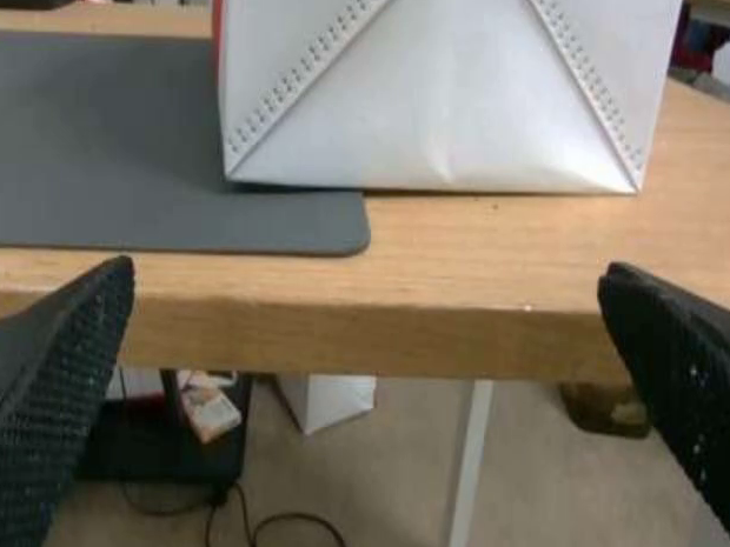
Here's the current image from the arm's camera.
Would you say pixel (x=354, y=532) or pixel (x=505, y=219) is farther from the camera?
Answer:
Pixel (x=354, y=532)
Between the bag near (x=444, y=1) and pixel (x=219, y=464), what's closest to the camera?
Answer:
The bag near (x=444, y=1)
nearer the camera? pixel (x=254, y=60) or pixel (x=183, y=455)
Answer:
Pixel (x=254, y=60)
distance from pixel (x=254, y=60) to the bag near (x=444, y=1)? Give it in inches.
Answer:
About 3.2 inches
I'd like the distance from the camera to pixel (x=95, y=84). Give it in inches.
Answer:
About 14.2 inches
What depth does the camera see pixel (x=292, y=541) at? Give it in inches.
Answer:
About 43.4 inches
